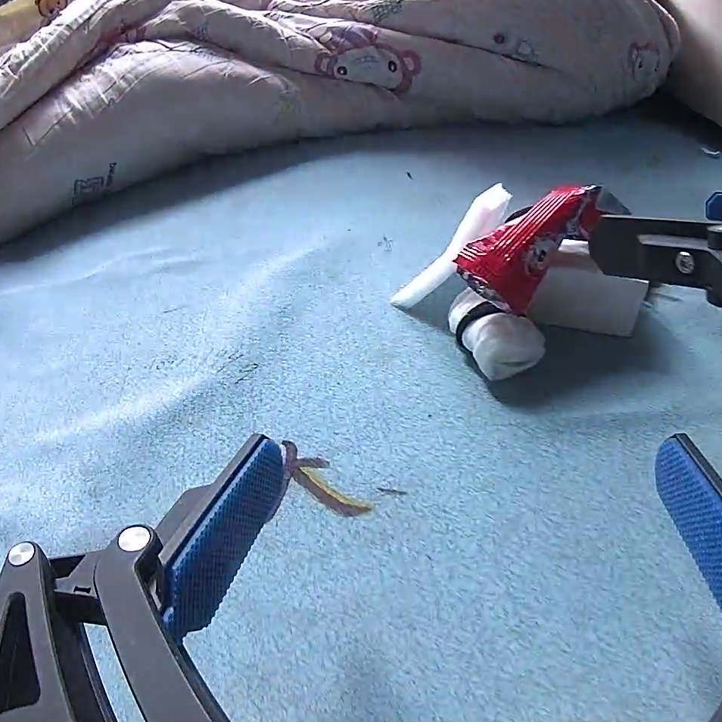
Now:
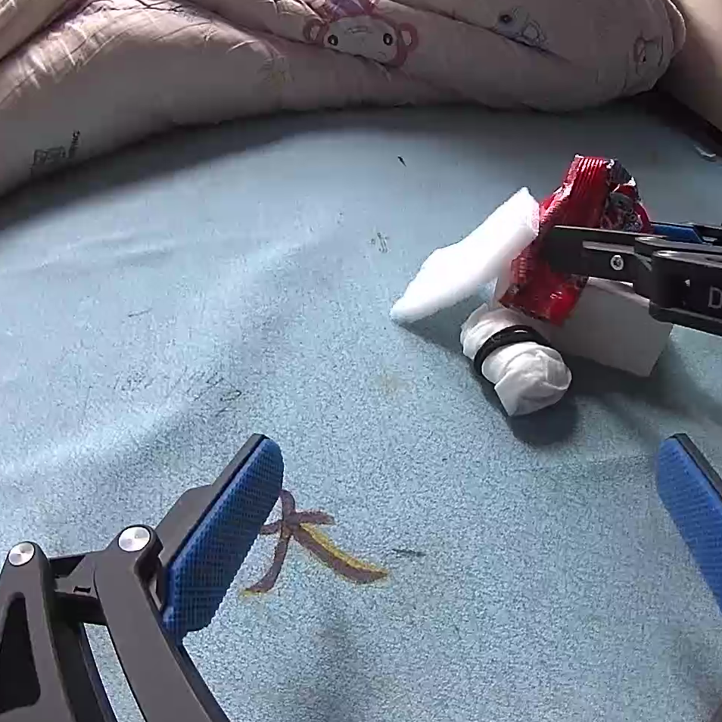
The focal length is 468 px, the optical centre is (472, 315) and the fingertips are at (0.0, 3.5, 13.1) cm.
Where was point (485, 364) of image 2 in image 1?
[464, 336]
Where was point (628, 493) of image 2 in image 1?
[602, 446]
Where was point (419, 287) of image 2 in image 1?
[418, 278]
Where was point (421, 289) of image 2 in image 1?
[419, 279]
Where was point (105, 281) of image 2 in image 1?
[143, 287]
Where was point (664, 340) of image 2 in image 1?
[635, 304]
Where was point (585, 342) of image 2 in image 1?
[561, 313]
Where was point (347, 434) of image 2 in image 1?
[346, 396]
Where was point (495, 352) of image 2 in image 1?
[471, 325]
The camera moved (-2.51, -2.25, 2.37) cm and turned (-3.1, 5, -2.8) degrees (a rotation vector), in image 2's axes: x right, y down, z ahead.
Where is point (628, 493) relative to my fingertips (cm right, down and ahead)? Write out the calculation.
In image 1: (602, 446)
Lens distortion: too large to triangulate
Depth: about 16.1 cm
Right of the camera: about 5.9 cm
Down from the camera: about 6.7 cm
From the fingertips = (right, down, depth) - fingertips = (5.9, 6.7, 16.1) - (0.0, 3.5, 13.1) = (5.9, 3.2, 3.0) cm
Between the fingers? no
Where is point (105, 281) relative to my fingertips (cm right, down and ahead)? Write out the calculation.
In image 1: (143, 287)
Lens distortion: too large to triangulate
Depth: about 19.0 cm
Right of the camera: about -19.4 cm
Down from the camera: about -1.8 cm
From the fingertips = (right, down, depth) - fingertips = (-19.4, -1.8, 19.0) - (0.0, 3.5, 13.1) = (-19.4, -5.3, 5.9) cm
Between the fingers? no
